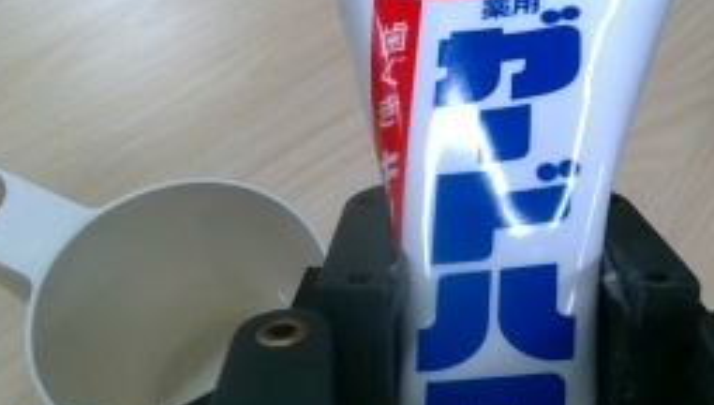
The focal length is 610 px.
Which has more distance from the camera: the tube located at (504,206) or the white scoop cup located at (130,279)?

From the camera's viewpoint, the farther of the white scoop cup located at (130,279) and the tube located at (504,206) is the white scoop cup.

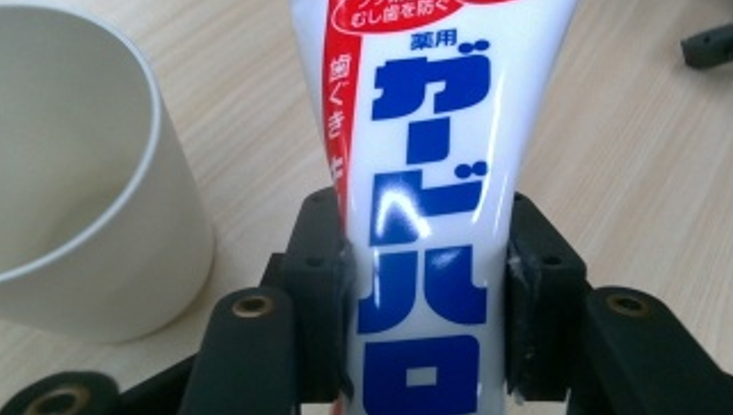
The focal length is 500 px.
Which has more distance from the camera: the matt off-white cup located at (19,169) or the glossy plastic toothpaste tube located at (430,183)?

From the camera's viewpoint, the farther of the glossy plastic toothpaste tube located at (430,183) and the matt off-white cup located at (19,169) is the matt off-white cup.

